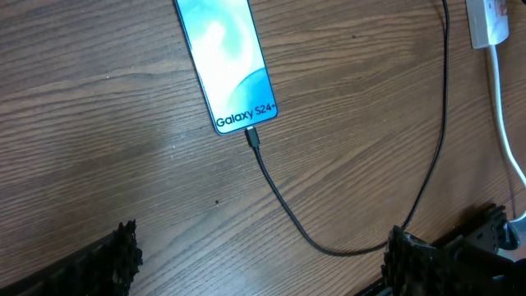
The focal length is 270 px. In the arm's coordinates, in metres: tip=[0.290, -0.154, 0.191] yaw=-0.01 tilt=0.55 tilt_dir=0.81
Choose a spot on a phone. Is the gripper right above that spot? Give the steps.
Phone: pixel (216, 20)
Spot straight below the gripper: (188, 168)
Error right in the image ≈ 0.026 m
Error up in the image ≈ 0.153 m
Image right, in the arm's axes = (cos(yaw), sin(yaw)) = (cos(-0.01), sin(-0.01)) = (1.000, -0.010)
Image up, in the arm's axes = (-sin(yaw), cos(yaw)) = (0.010, 1.000)
Move = error right × image right + error up × image up = 0.026 × (1.000, -0.010) + 0.153 × (0.010, 1.000) = (0.028, 0.153) m
Target = tip + move = (0.290, -0.154) + (0.028, 0.153) = (0.318, -0.001) m
Distance to move = √(0.028² + 0.153²) = 0.156 m
Lined up (within 0.02 m)? 0.156 ≥ 0.02, so no
